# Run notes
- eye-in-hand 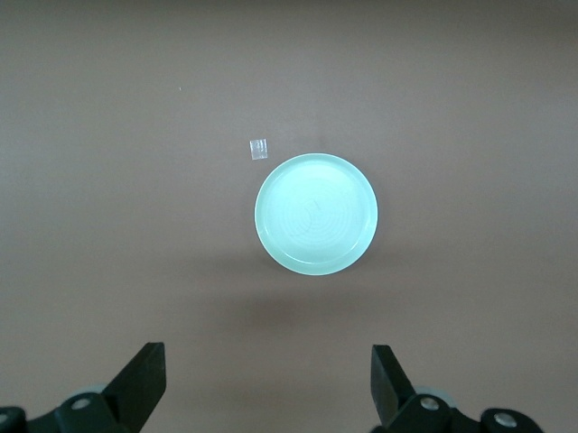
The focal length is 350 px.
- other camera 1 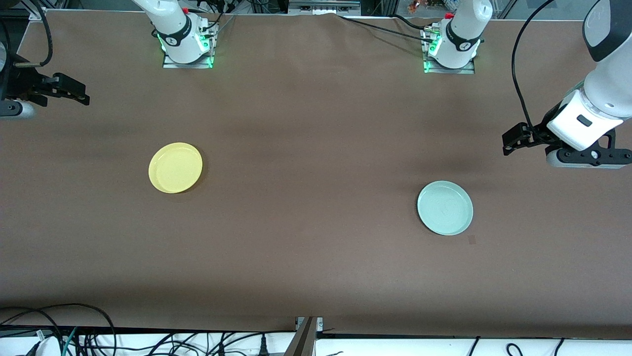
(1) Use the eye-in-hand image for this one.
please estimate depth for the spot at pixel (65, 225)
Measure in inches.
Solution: 21.5
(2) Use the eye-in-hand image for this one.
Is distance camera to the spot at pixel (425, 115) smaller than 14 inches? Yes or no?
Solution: no
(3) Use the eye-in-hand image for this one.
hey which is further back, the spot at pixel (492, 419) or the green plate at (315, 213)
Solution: green plate at (315, 213)
